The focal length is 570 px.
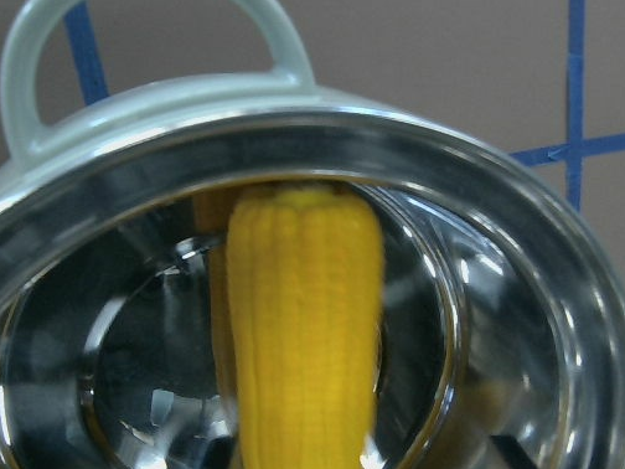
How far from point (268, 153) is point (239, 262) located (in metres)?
0.057

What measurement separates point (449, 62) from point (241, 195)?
153mm

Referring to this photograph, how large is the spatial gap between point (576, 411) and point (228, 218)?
0.141 meters

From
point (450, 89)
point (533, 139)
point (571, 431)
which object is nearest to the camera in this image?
point (571, 431)

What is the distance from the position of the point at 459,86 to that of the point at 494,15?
1.46 inches

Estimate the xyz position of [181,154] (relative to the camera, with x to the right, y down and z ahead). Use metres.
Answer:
(-0.030, -0.018, 0.131)

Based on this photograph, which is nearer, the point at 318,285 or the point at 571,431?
the point at 318,285

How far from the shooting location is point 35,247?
127 millimetres

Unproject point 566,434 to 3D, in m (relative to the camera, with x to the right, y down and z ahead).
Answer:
(0.093, 0.074, 0.207)

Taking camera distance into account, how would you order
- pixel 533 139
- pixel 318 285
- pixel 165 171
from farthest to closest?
pixel 533 139, pixel 318 285, pixel 165 171

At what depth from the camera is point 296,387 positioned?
0.194 metres

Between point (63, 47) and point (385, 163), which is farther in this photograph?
point (63, 47)

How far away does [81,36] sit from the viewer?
0.235 metres

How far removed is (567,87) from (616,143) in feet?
0.160

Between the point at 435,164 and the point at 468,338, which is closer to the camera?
the point at 435,164

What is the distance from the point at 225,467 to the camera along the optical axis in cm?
13.4

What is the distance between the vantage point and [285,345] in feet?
0.621

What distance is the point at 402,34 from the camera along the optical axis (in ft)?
0.896

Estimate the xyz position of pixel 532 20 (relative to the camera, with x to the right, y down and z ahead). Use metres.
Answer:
(0.110, -0.107, 0.290)

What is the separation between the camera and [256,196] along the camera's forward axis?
0.178 m

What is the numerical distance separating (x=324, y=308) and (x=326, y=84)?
125mm

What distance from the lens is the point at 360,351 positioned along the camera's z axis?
0.650 ft

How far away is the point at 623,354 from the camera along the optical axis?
0.619ft
